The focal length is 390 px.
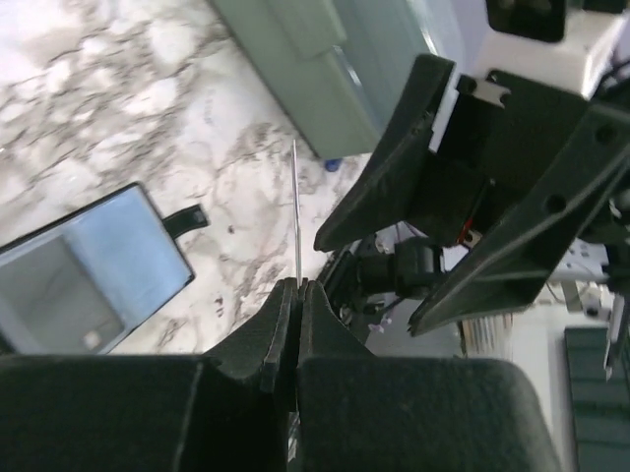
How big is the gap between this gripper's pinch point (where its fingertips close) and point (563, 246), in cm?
12.6

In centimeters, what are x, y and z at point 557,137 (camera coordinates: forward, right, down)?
(17.5, 11.0, -4.8)

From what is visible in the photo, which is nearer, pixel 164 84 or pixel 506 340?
pixel 164 84

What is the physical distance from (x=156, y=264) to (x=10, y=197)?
0.370ft

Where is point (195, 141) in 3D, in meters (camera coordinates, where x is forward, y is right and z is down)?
(0.403, -0.129, -0.104)

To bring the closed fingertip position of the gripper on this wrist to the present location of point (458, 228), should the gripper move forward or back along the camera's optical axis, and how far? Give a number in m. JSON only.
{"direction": "forward", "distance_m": 0.077}

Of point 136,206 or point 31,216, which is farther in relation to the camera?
point 136,206

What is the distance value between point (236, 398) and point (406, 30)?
45.6 cm

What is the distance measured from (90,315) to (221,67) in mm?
316

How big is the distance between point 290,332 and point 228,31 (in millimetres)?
480

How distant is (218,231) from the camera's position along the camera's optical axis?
1.346ft

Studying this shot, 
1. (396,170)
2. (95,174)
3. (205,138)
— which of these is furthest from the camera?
(205,138)

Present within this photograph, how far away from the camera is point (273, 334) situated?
0.091 metres

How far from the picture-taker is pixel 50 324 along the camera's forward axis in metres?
0.257

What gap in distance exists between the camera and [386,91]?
1.550 feet

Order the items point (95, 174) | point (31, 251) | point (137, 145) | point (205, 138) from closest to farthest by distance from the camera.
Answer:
point (31, 251) < point (95, 174) < point (137, 145) < point (205, 138)

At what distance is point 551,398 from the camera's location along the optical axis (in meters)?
2.298

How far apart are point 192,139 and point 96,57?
107 mm

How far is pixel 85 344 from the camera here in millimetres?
274

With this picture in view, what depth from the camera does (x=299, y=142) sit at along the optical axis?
56.3 centimetres

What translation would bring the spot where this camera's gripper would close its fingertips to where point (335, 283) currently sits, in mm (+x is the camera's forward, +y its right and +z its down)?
(415, 31, 44)

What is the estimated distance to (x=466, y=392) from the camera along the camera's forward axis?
1.27 inches

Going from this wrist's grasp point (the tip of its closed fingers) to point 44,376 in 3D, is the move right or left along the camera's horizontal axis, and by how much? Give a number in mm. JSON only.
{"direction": "left", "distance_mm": 17}

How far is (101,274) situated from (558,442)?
8.626 feet

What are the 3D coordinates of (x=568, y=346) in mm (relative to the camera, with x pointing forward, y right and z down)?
(2459, 1611, 682)

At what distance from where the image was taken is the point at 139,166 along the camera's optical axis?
34.5 cm

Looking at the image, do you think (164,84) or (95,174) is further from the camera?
(164,84)
